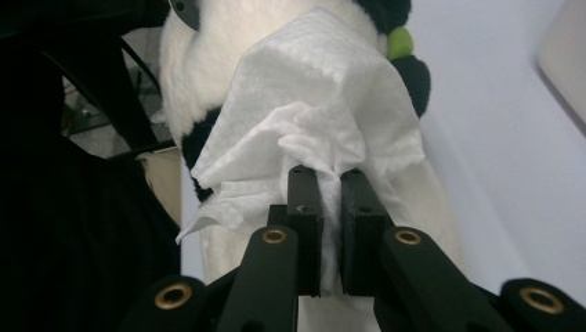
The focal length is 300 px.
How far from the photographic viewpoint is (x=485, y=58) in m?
0.28

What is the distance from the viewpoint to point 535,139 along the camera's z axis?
0.23 metres

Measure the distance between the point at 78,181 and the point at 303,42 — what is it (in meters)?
0.35

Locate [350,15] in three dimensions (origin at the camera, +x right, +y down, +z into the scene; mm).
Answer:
(27, -70, 140)

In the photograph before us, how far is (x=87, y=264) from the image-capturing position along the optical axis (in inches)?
11.63

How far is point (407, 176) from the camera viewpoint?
142 millimetres

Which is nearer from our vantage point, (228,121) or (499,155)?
(228,121)

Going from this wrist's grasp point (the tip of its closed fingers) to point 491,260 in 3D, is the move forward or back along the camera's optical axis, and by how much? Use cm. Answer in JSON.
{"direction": "forward", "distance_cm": 7.9}

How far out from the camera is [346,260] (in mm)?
85

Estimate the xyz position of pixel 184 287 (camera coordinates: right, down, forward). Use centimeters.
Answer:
(-2.1, 2.4, 5.9)

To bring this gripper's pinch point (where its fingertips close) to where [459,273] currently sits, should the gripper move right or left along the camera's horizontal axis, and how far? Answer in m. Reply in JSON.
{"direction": "right", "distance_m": 0.024}

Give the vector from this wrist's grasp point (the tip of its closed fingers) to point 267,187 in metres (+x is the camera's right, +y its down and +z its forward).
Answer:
(-0.019, 0.002, 0.013)

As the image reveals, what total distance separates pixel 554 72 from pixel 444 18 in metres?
0.12

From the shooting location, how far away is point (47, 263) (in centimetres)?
27.7

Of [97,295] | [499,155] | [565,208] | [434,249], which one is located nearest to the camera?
[434,249]

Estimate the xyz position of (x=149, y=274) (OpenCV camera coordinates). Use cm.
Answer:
(-15.3, 11.6, 32.0)

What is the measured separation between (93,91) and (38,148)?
165 mm

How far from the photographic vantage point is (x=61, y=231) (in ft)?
0.97

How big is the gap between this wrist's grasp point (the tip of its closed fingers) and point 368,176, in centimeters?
2.0

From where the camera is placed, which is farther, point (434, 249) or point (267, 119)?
point (267, 119)

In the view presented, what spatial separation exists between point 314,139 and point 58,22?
409 mm

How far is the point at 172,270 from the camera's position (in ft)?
1.10

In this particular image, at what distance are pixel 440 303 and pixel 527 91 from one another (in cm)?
27.7

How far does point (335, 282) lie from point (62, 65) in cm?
49.7

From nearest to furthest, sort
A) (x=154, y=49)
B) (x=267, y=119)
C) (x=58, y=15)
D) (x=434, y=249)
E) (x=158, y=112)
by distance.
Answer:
(x=434, y=249)
(x=267, y=119)
(x=58, y=15)
(x=158, y=112)
(x=154, y=49)

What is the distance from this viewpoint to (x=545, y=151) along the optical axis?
222 millimetres
